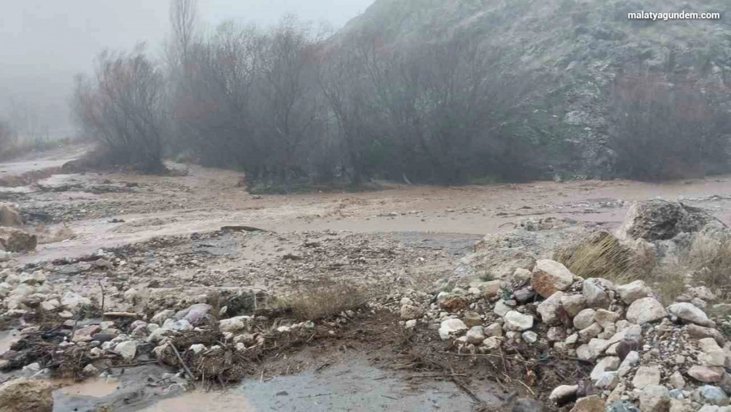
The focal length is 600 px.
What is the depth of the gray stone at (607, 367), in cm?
489.8
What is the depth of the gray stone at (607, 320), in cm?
539.8
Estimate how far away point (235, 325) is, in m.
6.742
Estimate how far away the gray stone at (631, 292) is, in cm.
553.1
